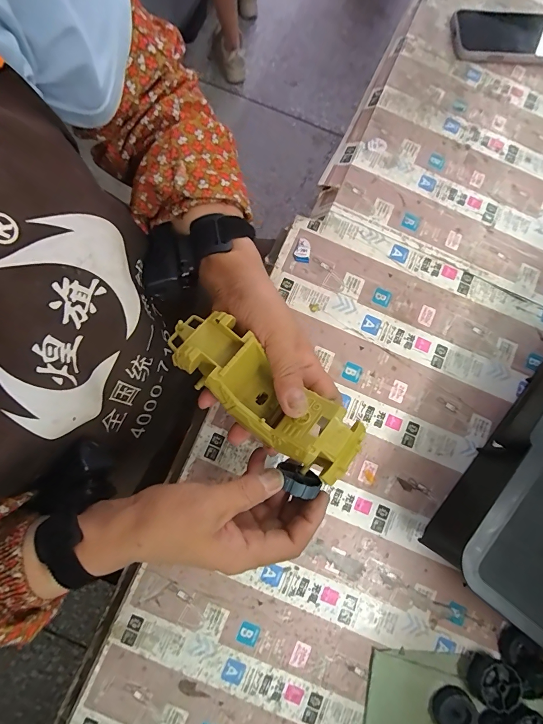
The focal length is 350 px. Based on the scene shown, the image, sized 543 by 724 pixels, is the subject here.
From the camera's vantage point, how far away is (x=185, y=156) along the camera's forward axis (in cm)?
29.5

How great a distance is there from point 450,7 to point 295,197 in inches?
29.11

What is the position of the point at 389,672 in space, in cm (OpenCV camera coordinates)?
(11.6, 30.7, 32.3)

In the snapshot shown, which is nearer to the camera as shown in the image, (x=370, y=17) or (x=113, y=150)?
(x=113, y=150)

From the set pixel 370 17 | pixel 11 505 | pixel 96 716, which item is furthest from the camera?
pixel 370 17

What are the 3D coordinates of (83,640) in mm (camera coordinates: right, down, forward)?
(-487, 724, 845)

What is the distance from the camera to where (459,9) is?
537 millimetres

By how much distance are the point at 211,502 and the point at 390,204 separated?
0.398 metres

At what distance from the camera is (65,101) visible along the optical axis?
0.872ft

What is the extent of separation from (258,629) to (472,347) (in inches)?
14.87

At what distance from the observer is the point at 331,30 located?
1.528 metres

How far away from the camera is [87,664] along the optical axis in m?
0.323

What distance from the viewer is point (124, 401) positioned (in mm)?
324

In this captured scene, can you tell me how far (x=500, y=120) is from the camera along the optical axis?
49.1cm

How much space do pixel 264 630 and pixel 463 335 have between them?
381mm

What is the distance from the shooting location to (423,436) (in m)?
0.380

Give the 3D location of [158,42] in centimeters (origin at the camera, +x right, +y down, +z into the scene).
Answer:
(-8.9, -24.7, 29.2)

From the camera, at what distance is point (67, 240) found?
0.220m

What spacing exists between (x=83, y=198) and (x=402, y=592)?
440 millimetres

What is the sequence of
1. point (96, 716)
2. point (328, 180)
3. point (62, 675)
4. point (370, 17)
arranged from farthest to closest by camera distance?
point (370, 17), point (62, 675), point (328, 180), point (96, 716)

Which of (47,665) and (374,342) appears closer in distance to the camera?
(374,342)

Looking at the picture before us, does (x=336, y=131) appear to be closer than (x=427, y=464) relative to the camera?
No

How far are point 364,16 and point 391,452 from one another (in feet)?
6.290
